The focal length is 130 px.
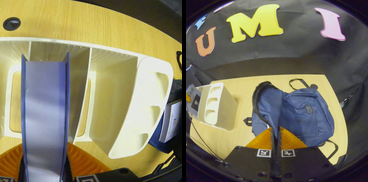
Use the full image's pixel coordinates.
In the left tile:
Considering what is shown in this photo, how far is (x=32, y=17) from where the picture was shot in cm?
32.0

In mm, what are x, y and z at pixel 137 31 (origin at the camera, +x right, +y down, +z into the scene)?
(199, -245, 436)

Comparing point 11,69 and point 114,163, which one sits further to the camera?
point 114,163

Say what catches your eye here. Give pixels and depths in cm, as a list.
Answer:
- blue-covered book [44,120]: 9.8 cm
- white bookshelf [133,104]: 21.8 cm

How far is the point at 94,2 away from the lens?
361mm

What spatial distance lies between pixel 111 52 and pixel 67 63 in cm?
10.2

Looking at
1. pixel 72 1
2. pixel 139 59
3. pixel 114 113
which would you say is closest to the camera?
pixel 139 59

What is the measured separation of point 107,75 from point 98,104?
3.51 inches

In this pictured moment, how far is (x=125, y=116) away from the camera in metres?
0.223

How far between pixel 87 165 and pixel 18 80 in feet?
0.966

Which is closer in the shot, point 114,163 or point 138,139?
point 138,139

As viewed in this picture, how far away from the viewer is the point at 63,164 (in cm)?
10.0

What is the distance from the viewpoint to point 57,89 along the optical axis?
0.332 ft

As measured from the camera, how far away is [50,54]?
0.654ft

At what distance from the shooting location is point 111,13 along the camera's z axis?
0.404m

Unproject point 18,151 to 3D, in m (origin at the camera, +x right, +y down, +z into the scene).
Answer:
(-0.067, 0.071, 0.103)

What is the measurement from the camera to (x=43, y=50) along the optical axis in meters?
0.176

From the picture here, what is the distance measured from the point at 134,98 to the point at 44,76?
165mm
